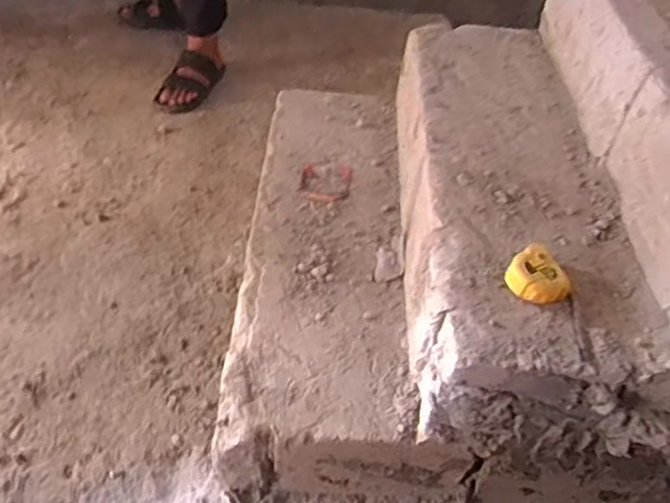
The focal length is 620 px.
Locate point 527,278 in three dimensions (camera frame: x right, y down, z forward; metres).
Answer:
(0.219, 0.031, 0.706)

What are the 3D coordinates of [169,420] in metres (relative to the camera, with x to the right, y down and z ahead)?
(-0.259, 0.265, 0.971)

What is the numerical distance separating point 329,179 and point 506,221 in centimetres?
39.8

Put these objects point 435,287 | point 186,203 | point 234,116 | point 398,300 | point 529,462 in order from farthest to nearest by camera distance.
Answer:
point 234,116, point 186,203, point 398,300, point 529,462, point 435,287

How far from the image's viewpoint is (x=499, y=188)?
855 millimetres

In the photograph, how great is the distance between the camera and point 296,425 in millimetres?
788

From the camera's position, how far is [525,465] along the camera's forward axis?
81.9 cm

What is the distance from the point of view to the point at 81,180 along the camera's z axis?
136.6cm

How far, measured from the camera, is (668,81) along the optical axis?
2.547 ft

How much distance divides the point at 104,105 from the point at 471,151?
3.375 ft

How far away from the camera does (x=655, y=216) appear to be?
2.475ft

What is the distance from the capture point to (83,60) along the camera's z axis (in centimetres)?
170.1

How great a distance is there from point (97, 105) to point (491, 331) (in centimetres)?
124.9

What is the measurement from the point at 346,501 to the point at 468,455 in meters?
0.201

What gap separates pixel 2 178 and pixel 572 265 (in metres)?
1.168

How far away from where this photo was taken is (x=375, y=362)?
866 millimetres

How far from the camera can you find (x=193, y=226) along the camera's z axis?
50.80 inches

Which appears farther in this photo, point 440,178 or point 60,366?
point 60,366

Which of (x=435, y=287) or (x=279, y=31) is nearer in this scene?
(x=435, y=287)

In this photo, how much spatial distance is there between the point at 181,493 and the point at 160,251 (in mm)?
499

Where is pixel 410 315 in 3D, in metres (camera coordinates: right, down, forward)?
(0.110, 0.093, 0.907)

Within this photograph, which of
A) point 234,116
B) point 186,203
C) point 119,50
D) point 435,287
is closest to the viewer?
point 435,287

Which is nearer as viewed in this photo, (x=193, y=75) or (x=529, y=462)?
(x=529, y=462)
